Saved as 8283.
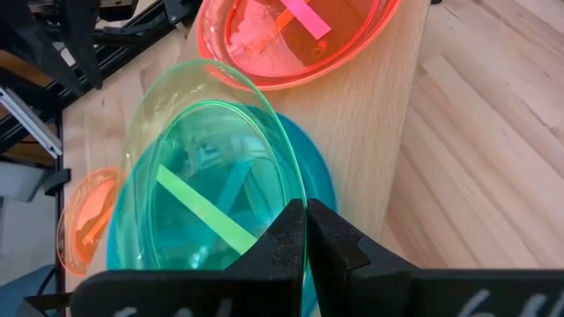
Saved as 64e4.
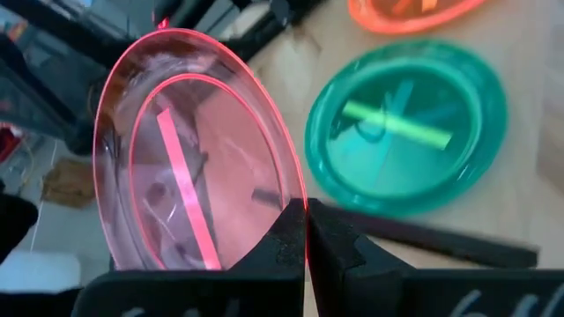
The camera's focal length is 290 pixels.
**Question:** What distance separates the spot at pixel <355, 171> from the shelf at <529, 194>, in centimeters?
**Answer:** 11.6 centimetres

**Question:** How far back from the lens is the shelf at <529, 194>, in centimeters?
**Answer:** 18.1 centimetres

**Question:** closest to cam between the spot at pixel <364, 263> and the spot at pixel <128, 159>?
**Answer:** The spot at pixel <364, 263>

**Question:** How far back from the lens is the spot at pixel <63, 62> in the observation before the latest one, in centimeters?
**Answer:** 23.3 centimetres

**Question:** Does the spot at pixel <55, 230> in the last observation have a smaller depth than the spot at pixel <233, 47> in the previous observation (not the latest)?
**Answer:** No

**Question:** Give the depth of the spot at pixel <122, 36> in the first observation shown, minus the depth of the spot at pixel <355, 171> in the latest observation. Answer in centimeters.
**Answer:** 24.6 centimetres

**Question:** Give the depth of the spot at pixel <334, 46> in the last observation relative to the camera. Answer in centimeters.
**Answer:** 32.3 centimetres

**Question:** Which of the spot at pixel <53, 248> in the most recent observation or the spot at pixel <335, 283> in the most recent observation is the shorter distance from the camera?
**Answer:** The spot at pixel <335, 283> in the most recent observation

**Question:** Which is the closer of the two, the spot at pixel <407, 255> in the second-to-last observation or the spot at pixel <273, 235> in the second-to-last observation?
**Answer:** The spot at pixel <273, 235> in the second-to-last observation

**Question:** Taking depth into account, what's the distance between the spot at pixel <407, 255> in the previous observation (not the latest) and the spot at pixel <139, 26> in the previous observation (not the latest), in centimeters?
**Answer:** 54.8 centimetres

